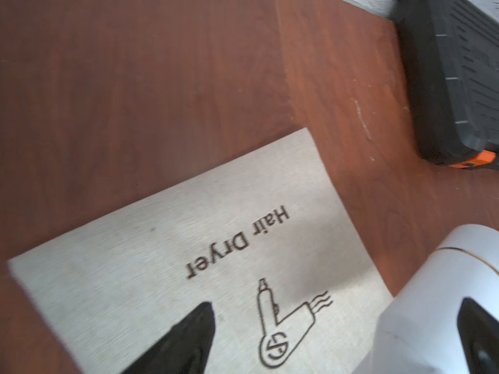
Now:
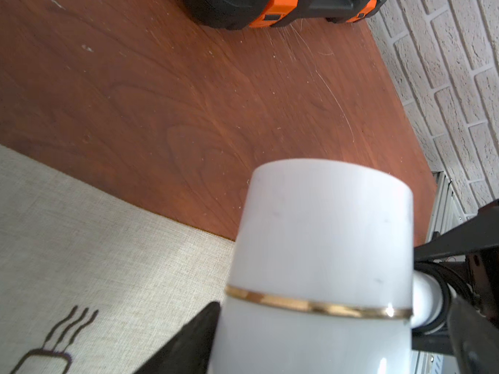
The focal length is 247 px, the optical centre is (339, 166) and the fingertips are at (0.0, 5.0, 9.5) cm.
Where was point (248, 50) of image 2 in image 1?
[441, 179]
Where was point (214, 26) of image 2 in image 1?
[429, 161]
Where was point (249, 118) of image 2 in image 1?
[431, 224]
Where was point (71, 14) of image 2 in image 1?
[372, 142]
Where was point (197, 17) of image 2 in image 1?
[422, 154]
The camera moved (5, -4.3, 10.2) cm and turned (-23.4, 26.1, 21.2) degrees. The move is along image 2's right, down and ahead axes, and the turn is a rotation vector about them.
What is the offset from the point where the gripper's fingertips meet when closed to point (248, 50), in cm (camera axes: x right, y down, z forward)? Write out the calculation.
In image 1: (441, 179)
Lens distortion: small
Corrected for the turn = (441, 179) rotated by (23.4, -26.1, -21.2) degrees = (306, 59)
Parallax in x = 306 − 248 = 58 px
Pixels from centre = 306 − 339 = -33 px
Depth = (focal length × move right − pixels from centre × move ahead) / parallax = (247 × 5 − (-33) × 10.2) / 58 = (1235 − (-336.6)) / 58 = 1571.6 / 58 = 27.1 cm
Right of the camera ≈ -10.0 cm
Down from the camera ≈ -12.0 cm
From the fingertips = (right, down, depth) − fingertips = (-10.0, -12.0, 27.1) − (0.0, 5.0, 9.5) = (-10.0, -17.0, 17.6) cm
Between the fingers? no
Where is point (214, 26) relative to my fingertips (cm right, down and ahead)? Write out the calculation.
In image 1: (429, 161)
Lens distortion: small
Corrected for the turn = (429, 161) rotated by (23.4, -26.1, -21.2) degrees = (289, 43)
Parallax in x = 289 − 214 = 75 px
Pixels from centre = 289 − 339 = -50 px
Depth = (focal length × move right − pixels from centre × move ahead) / parallax = (247 × 5 − (-50) × 10.2) / 75 = (1235 − (-510)) / 75 = 1745 / 75 = 23.3 cm
Right of the camera ≈ -11.8 cm
Down from the camera ≈ -12.4 cm
From the fingertips = (right, down, depth) − fingertips = (-11.8, -12.4, 23.3) − (0.0, 5.0, 9.5) = (-11.8, -17.4, 13.8) cm
Between the fingers? no
